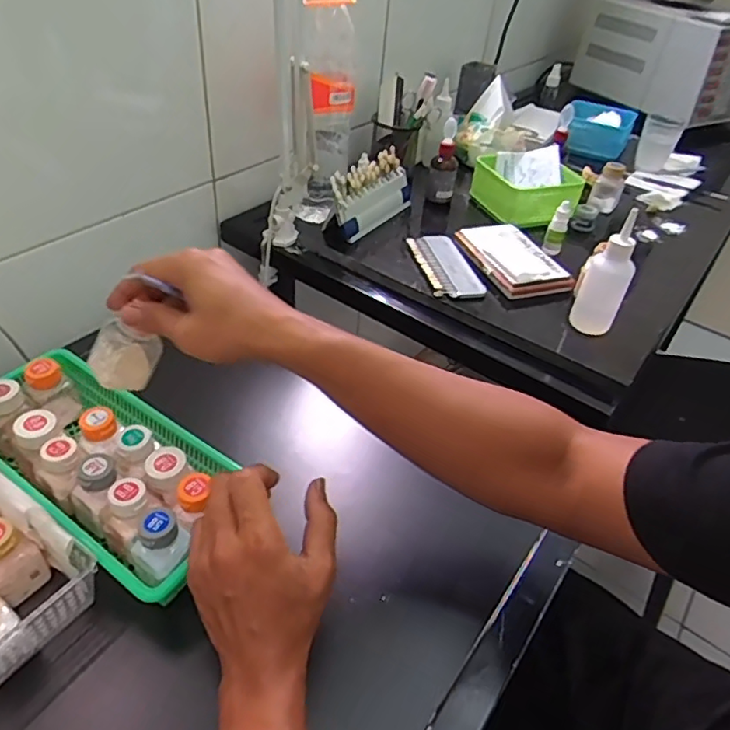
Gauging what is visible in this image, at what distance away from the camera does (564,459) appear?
424 millimetres

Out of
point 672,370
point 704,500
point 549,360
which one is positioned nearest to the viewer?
point 704,500

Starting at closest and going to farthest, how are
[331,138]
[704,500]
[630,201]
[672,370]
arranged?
[704,500] < [331,138] < [630,201] < [672,370]

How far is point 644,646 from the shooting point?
24.62 inches

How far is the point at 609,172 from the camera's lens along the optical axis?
933 millimetres

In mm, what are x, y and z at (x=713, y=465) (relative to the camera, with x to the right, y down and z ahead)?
(210, 60, 349)

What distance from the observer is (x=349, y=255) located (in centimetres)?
79.6

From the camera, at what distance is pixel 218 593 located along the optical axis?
0.386 meters

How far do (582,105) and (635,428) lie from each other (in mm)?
689

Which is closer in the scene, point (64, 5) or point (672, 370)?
point (64, 5)

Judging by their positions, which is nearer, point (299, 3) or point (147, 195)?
point (299, 3)

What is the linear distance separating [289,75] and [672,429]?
0.921 metres

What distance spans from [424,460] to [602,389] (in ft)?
0.960

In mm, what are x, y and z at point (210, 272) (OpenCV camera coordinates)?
(-116, -70, 426)

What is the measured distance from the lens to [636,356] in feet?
2.177

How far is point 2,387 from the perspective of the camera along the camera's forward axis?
0.533 meters

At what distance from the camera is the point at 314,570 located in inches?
16.05

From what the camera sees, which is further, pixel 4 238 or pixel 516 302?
pixel 4 238

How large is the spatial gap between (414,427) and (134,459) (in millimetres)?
258

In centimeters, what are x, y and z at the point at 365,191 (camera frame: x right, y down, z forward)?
(0.0, -25.2, 82.8)

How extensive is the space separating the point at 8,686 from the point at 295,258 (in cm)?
57.5

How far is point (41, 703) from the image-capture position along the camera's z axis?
0.418 m

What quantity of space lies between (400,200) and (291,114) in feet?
0.741
